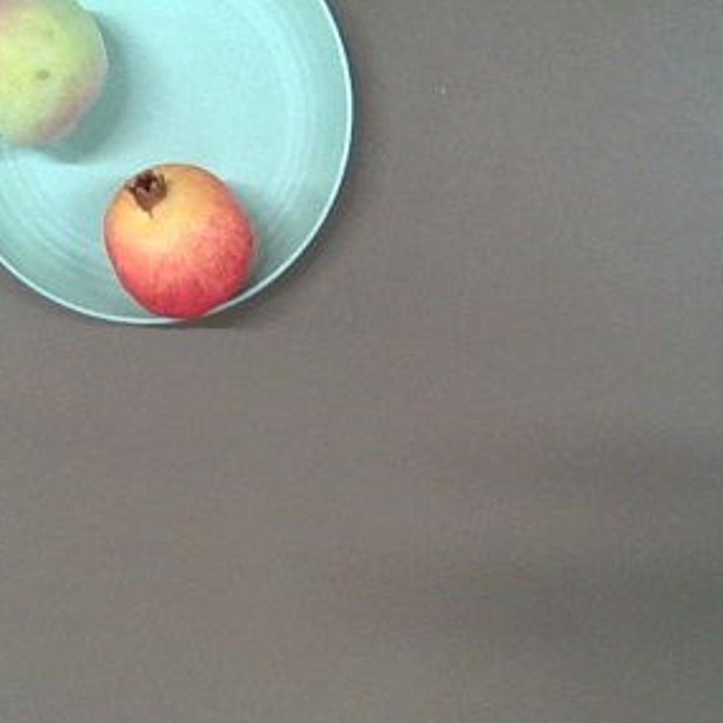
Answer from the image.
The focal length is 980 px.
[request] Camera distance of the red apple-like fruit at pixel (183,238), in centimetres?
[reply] 49.2 cm
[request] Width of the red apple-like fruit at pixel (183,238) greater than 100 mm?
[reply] no
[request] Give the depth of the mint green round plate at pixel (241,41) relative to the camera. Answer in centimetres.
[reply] 53.8 cm
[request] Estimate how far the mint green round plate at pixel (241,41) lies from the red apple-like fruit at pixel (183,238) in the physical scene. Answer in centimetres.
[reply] 12.8 cm
